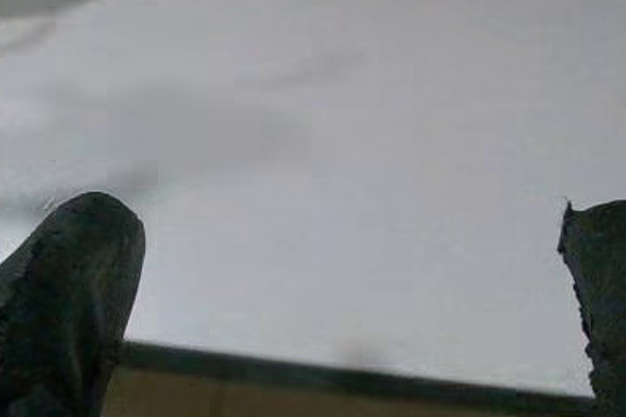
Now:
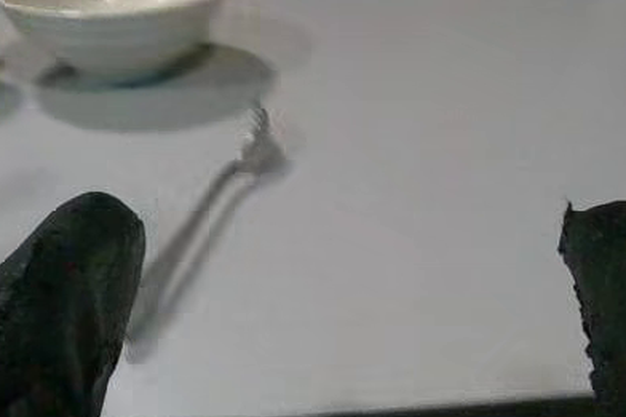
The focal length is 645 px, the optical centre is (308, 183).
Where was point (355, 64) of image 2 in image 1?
out of view
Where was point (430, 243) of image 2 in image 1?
[96, 158]
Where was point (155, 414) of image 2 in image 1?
out of view
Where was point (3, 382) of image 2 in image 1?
on the gripper
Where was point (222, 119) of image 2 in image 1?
[15, 14]
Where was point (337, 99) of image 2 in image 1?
[142, 17]
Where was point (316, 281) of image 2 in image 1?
out of view
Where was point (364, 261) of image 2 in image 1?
[20, 161]
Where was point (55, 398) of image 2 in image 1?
on the gripper
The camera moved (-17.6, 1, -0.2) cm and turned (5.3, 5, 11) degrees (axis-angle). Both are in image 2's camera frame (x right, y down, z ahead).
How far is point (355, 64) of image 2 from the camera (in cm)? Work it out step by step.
Match in image 1: out of view, so can't triangulate
Depth ≈ 46.4 cm
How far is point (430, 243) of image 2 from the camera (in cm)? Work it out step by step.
Match in image 1: (96, 158)
Lens distortion: small
Without the rotation = (96, 158) rotated by (-5.3, -5, -11) degrees = (36, 266)
Disparity in x = 36 − 430 = -394 px
Pixels from centre = 36 − 308 = -272 px
Depth = (focal length × move right − pixels from centre × move ahead) ÷ disparity = (645 × (-17.6) − (-272) × (-0.2)) ÷ (-394) = (-11352 − 54.4) ÷ (-394) = -11406.4 ÷ (-394) = 29.0 cm
